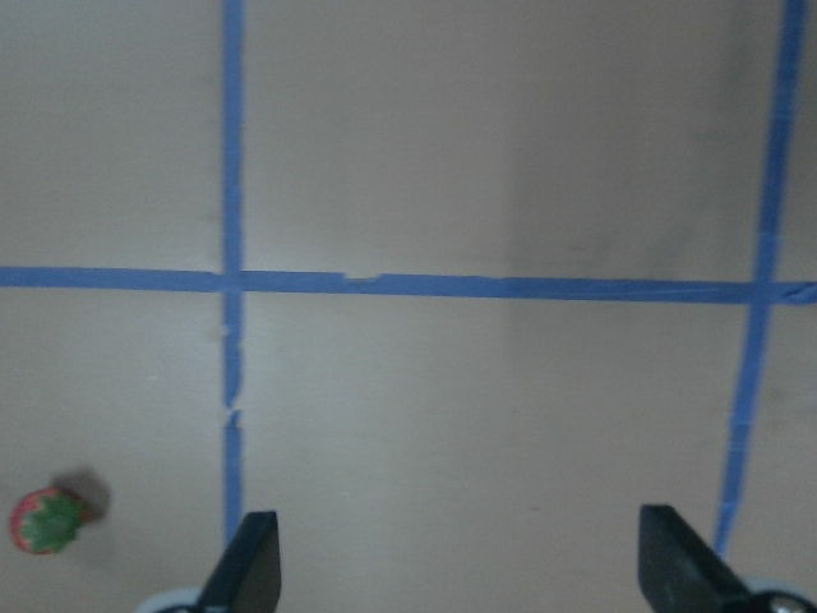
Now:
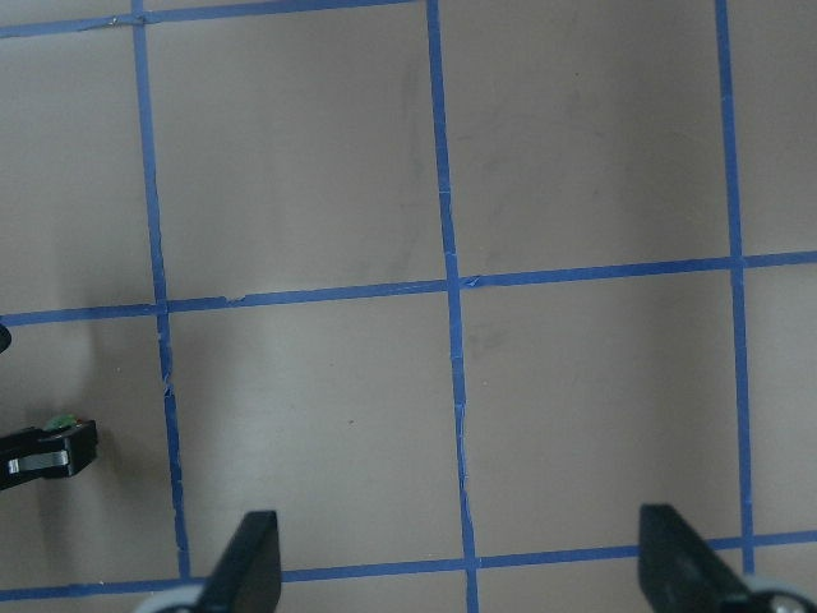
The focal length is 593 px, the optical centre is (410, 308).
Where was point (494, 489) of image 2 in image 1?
out of view
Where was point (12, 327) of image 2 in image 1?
out of view
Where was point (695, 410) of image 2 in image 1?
out of view
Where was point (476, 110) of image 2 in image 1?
out of view
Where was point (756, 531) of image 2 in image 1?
out of view
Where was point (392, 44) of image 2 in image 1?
out of view
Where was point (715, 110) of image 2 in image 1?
out of view
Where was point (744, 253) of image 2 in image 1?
out of view
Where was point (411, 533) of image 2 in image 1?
out of view
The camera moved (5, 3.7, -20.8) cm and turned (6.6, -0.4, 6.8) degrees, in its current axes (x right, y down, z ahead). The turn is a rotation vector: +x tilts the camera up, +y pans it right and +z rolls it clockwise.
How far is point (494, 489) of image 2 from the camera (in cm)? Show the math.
Same point in image 1: out of view, so can't triangulate
Estimated depth ≈ 50.1 cm
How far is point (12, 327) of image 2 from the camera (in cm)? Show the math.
Same point in image 1: out of view, so can't triangulate
Estimated depth ≈ 49.4 cm
